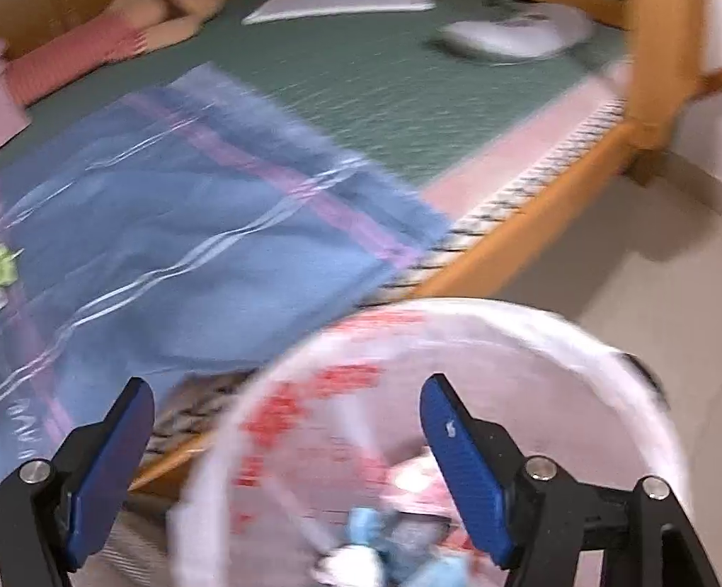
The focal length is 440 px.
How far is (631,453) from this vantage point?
0.20 meters

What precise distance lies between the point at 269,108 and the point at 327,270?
34.7 cm

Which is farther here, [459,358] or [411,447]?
[411,447]

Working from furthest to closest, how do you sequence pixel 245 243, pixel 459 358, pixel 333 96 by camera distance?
pixel 333 96
pixel 245 243
pixel 459 358

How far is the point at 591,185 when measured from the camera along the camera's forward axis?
59.1cm

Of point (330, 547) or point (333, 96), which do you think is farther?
point (333, 96)

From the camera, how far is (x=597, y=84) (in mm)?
619

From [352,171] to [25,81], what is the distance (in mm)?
1026

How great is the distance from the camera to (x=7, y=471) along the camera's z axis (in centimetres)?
25.1

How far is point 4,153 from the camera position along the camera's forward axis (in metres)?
0.66

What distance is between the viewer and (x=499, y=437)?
90mm

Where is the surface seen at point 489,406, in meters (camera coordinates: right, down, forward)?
(0.099, 0.085, 0.314)

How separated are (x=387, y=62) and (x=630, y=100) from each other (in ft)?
1.41

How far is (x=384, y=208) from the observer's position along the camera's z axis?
425 millimetres

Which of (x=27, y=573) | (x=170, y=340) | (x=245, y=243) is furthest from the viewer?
(x=245, y=243)

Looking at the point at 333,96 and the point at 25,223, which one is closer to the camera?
the point at 25,223

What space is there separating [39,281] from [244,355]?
11.16 inches

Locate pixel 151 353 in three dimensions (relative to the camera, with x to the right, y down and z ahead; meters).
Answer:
(-0.169, 0.051, 0.326)

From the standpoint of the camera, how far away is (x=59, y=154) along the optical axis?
1.971ft

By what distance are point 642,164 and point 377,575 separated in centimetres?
116.1

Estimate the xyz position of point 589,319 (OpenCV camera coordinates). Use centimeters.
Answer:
(44.1, 5.4, 75.2)

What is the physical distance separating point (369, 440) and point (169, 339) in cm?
18.3

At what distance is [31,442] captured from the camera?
0.27m
